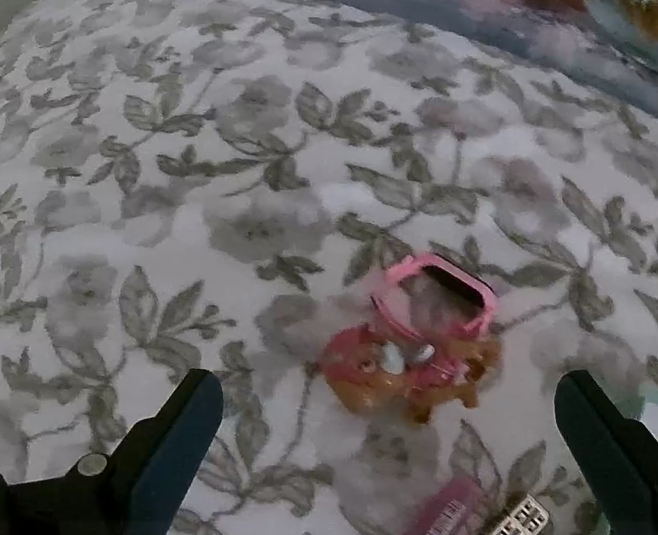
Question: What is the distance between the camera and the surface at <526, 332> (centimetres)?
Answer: I'd say 22.9 centimetres.

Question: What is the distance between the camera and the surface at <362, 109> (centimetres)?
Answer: I'd say 30.9 centimetres.

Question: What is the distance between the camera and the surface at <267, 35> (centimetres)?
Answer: I'd say 35.8 centimetres.

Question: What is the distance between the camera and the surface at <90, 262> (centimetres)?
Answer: I'd say 26.3 centimetres.

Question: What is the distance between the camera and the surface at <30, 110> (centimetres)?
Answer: I'd say 34.3 centimetres.

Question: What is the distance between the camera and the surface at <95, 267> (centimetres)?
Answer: I'd say 26.2 centimetres.

